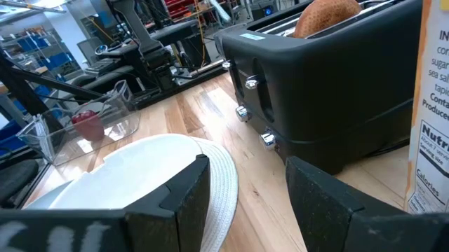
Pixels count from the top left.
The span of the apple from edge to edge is 6 cm.
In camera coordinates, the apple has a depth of 57 cm.
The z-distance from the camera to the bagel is 28 cm.
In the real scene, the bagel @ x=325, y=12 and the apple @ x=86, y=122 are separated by 57 cm, point to point.
